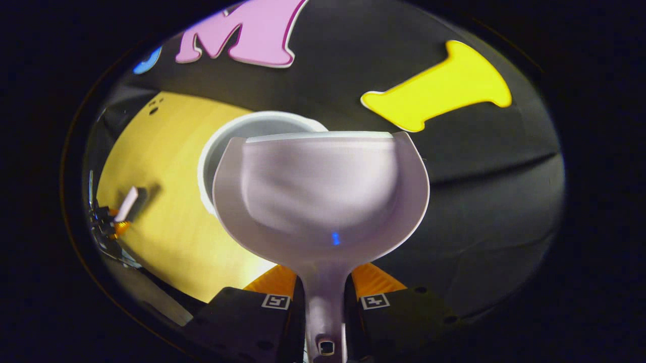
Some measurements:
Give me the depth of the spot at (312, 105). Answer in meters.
0.355 m
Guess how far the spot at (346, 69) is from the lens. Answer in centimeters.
20.9 cm
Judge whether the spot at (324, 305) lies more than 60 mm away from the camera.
Yes
